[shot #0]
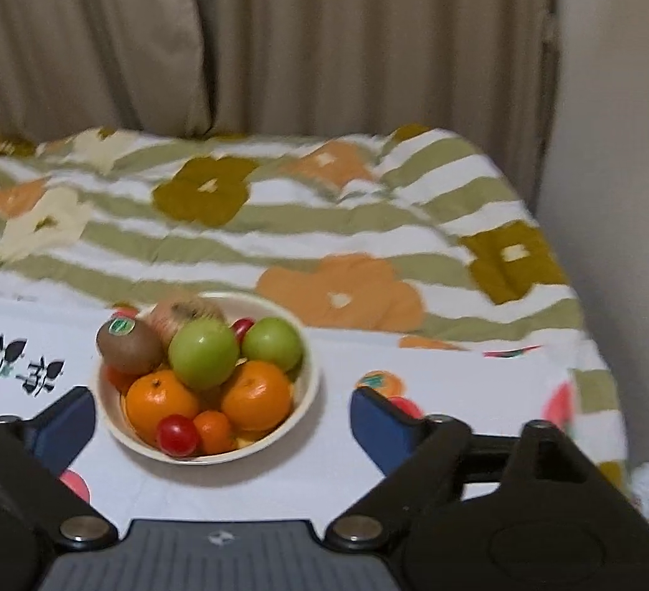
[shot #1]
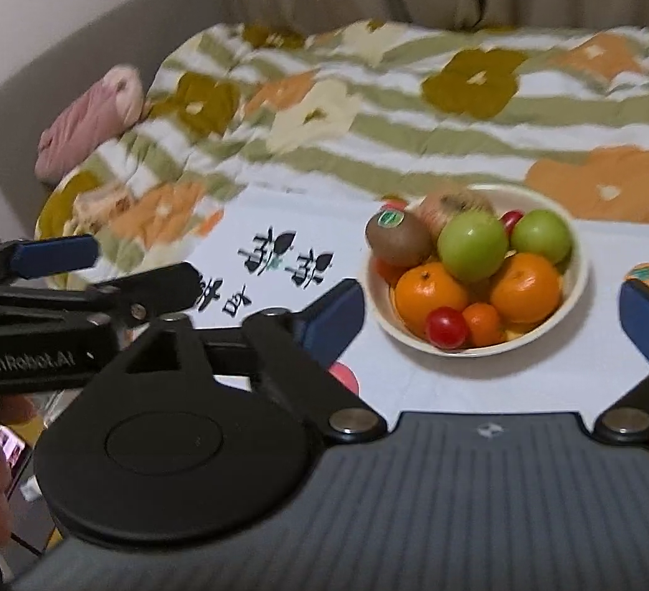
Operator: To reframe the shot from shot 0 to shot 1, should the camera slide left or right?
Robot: left
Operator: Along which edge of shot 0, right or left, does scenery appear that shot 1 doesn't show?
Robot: right
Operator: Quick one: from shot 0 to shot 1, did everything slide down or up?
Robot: up
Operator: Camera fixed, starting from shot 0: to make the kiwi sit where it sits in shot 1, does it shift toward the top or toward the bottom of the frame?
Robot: toward the top
